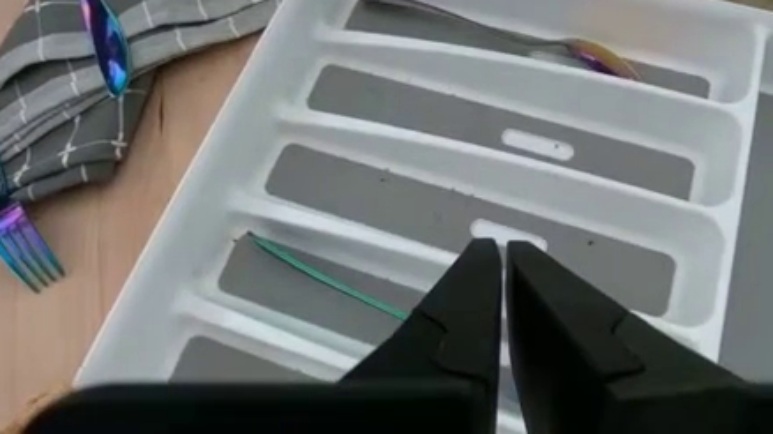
1. If the camera pans right, will the slim purple-blue utensil handle at column 103, row 25 drift toward the middle of the frame?
no
2. Cutting away the image from the bottom up, is the slim purple-blue utensil handle at column 103, row 25 gone before the blue-teal fork at column 13, row 235?
no
